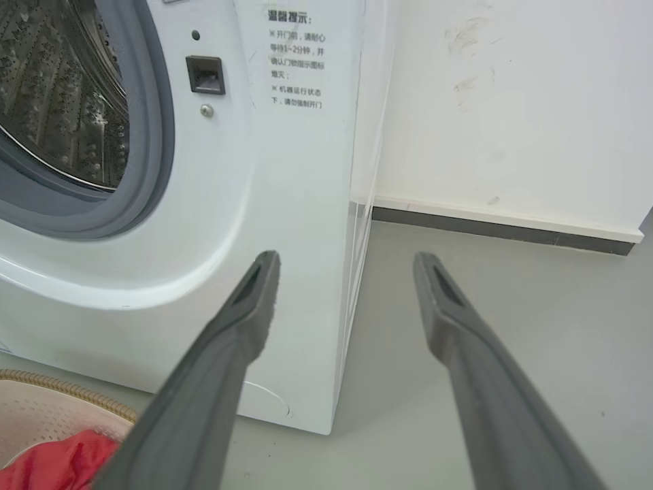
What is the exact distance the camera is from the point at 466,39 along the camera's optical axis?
644 mm

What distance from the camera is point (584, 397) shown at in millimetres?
538

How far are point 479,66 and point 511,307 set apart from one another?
0.511 meters

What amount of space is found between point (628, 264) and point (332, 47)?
1010 mm

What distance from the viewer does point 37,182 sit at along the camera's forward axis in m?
0.390

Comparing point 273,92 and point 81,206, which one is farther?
point 81,206

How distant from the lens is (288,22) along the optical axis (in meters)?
0.168

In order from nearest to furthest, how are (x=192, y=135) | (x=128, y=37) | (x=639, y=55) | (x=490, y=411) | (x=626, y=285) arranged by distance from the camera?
(x=490, y=411), (x=128, y=37), (x=192, y=135), (x=639, y=55), (x=626, y=285)

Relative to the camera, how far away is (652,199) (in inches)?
28.41

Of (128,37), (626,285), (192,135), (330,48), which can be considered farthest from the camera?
(626,285)

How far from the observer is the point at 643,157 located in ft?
2.231

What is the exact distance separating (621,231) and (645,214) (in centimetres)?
6.2

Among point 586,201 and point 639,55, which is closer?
point 639,55

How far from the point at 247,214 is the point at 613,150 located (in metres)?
0.835

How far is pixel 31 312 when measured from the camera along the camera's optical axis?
0.429 meters

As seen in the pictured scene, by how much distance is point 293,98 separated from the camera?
0.625ft

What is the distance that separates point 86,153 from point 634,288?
46.21 inches

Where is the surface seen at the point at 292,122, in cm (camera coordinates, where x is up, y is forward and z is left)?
(7.3, 19.9, 2.0)

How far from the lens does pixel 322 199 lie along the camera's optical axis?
0.228 meters

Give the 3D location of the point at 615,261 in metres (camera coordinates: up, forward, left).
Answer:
(-0.043, 0.814, -0.746)

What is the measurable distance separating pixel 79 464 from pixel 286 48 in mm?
471

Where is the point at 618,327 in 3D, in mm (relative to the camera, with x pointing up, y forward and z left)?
(-172, 653, -606)

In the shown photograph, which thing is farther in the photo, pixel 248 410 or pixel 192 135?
pixel 248 410
